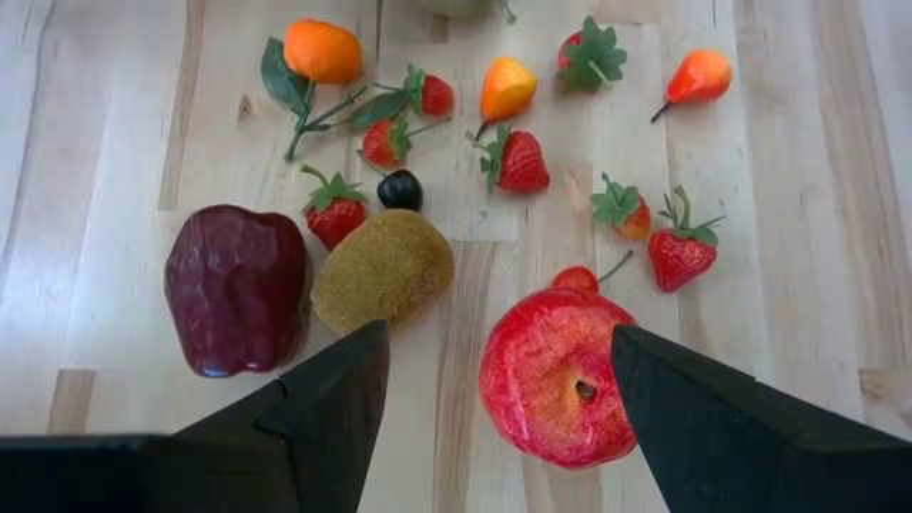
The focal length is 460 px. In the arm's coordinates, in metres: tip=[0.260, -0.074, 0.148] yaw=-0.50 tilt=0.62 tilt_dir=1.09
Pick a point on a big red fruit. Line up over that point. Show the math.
Big red fruit: pixel (556, 378)
Going straight down, the gripper lands at: (488, 363)
Gap right in the image ≈ 0.026 m
Gap up in the image ≈ -0.006 m
Image right, in the arm's axes = (cos(yaw), sin(yaw)) = (cos(-0.50), sin(-0.50)) = (0.878, -0.479)
Image up, in the arm's axes = (-sin(yaw), cos(yaw)) = (0.479, 0.878)
Move = gap right · image right + gap up · image up = 0.026 · (0.878, -0.479) + (-0.006) · (0.479, 0.878) = (0.020, -0.018) m
New position = tip + move = (0.260, -0.074) + (0.020, -0.018) = (0.280, -0.092) m
Distance to move = √(0.020² + (-0.018)²) = 0.027 m
Lined up before moving (within 0.02 m)? 0.027 ≥ 0.02, so no
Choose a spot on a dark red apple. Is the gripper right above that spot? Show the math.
Dark red apple: pixel (235, 287)
Going straight down, the gripper lands at: (488, 363)
Gap right in the image ≈ -0.114 m
Gap up in the image ≈ 0.035 m
Image right, in the arm's axes = (cos(yaw), sin(yaw)) = (cos(-0.50), sin(-0.50)) = (0.878, -0.479)
Image up, in the arm's axes = (-sin(yaw), cos(yaw)) = (0.479, 0.878)
Move = gap right · image right + gap up · image up = -0.114 · (0.878, -0.479) + 0.035 · (0.479, 0.878) = (-0.083, 0.085) m
New position = tip + move = (0.260, -0.074) + (-0.083, 0.085) = (0.177, 0.011) m
Distance to move = √((-0.083)² + 0.085²) = 0.119 m
Lined up (within 0.02 m)? 0.119 ≥ 0.02, so no
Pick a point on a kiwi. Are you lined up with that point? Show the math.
Kiwi: pixel (382, 270)
Going straight down, the gripper lands at: (488, 363)
Gap right in the image ≈ -0.047 m
Gap up in the image ≈ 0.043 m
Image right, in the arm's axes = (cos(yaw), sin(yaw)) = (cos(-0.50), sin(-0.50)) = (0.878, -0.479)
Image up, in the arm's axes = (-sin(yaw), cos(yaw)) = (0.479, 0.878)
Move = gap right · image right + gap up · image up = -0.047 · (0.878, -0.479) + 0.043 · (0.479, 0.878) = (-0.021, 0.060) m
New position = tip + move = (0.260, -0.074) + (-0.021, 0.060) = (0.239, -0.014) m
Distance to move = √((-0.021)² + 0.060²) = 0.064 m
Lined up (within 0.02 m)? 0.064 ≥ 0.02, so no
